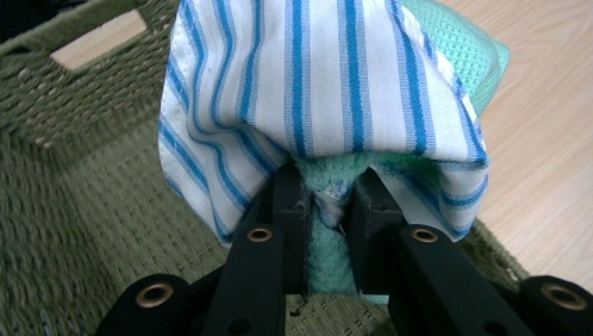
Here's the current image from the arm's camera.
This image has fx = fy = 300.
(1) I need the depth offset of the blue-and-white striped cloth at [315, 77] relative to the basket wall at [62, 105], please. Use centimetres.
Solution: -21.9 centimeters
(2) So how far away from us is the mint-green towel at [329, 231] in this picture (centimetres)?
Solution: 9.5 centimeters
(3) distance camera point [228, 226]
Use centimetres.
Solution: 9.9 centimeters
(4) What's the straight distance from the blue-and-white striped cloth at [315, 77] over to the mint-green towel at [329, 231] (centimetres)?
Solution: 4.7 centimeters
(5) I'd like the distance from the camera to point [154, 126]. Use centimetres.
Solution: 33.1 centimeters
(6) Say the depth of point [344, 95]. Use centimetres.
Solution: 7.6 centimeters
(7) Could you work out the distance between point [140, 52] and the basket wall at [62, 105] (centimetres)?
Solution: 9.3 centimeters
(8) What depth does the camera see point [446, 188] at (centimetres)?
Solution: 8.7 centimeters
